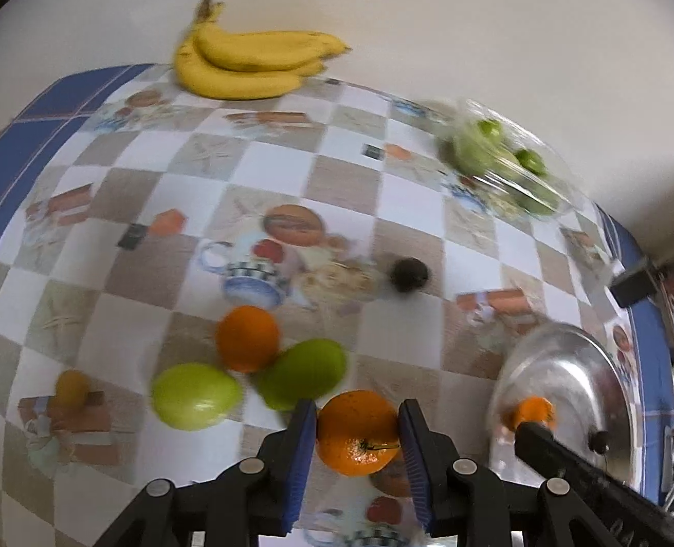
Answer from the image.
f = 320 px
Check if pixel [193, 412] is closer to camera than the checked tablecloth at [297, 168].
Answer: yes
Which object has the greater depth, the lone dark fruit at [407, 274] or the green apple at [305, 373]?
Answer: the lone dark fruit
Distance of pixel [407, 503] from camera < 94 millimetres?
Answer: no
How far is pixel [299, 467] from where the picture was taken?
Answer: 78 millimetres
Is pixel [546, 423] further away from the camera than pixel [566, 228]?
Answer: no
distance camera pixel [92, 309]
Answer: 182 millimetres
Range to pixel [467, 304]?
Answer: 252 millimetres
